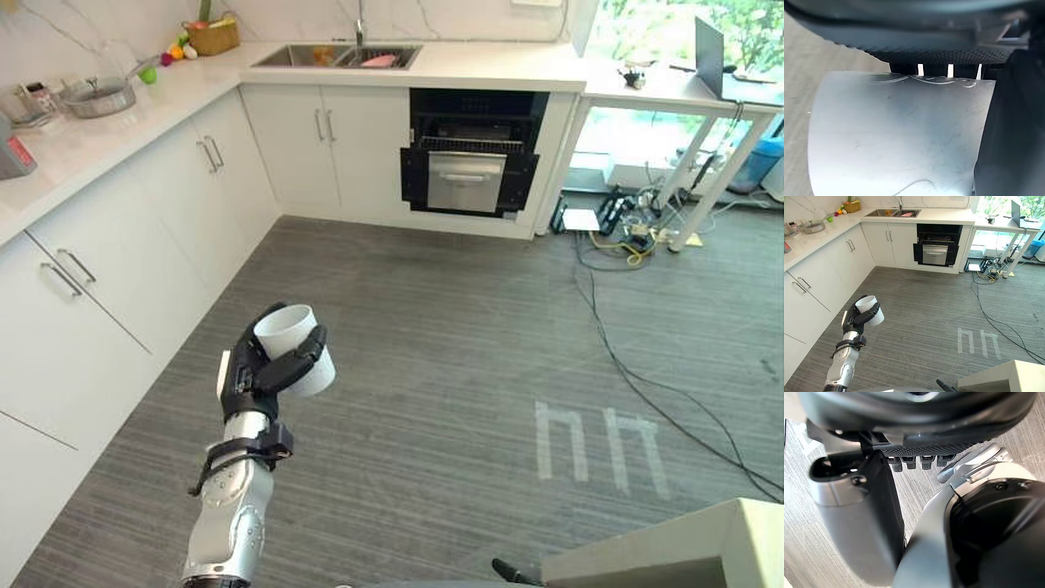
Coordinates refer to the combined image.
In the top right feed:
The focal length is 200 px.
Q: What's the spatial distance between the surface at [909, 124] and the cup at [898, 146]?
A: distance from the surface at [909, 124] to the cup at [898, 146] is roughly 1.0 centimeters
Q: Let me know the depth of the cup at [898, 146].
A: From the look of it, the cup at [898, 146] is 7.8 centimeters from the camera.
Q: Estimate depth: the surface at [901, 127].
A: The picture puts the surface at [901, 127] at a depth of 8.0 centimeters.
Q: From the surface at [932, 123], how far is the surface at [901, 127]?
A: From the surface at [932, 123] to the surface at [901, 127] it is 1.2 centimeters.
